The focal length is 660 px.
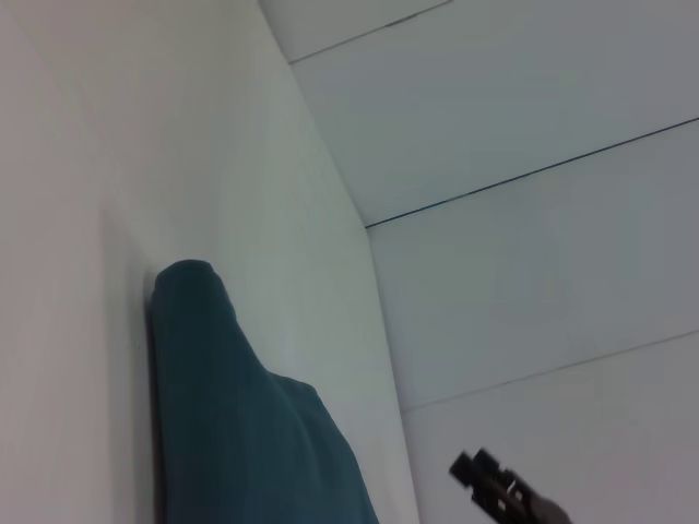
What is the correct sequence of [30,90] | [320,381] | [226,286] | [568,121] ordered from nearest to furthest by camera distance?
1. [30,90]
2. [226,286]
3. [320,381]
4. [568,121]

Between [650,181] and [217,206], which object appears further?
[650,181]

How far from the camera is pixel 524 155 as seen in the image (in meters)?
1.137

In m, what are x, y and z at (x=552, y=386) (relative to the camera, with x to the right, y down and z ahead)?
(0.292, 0.168, 0.932)

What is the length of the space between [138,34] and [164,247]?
159 mm

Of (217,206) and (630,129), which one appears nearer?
(217,206)

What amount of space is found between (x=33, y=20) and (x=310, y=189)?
53.7cm

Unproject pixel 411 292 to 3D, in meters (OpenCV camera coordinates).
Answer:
(0.116, 0.043, 1.121)

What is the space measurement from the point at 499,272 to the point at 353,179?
290mm

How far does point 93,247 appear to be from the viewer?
308 mm

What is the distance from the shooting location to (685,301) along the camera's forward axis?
92.6 cm

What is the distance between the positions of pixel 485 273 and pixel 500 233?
0.268 feet

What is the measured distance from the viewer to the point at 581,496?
2.759ft

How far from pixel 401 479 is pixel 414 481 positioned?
0.303 feet

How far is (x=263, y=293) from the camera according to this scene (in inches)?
20.94

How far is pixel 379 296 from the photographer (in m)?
1.141

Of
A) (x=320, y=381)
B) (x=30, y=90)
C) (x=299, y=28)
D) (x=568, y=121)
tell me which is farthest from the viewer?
(x=568, y=121)

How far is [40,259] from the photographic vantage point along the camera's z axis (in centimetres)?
26.7

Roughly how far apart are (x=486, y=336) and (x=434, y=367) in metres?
0.093

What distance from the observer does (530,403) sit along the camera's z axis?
93.2 centimetres

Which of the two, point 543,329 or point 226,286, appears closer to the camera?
point 226,286

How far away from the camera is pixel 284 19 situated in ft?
3.002

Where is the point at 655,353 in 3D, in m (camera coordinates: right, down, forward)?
(0.419, 0.116, 0.899)
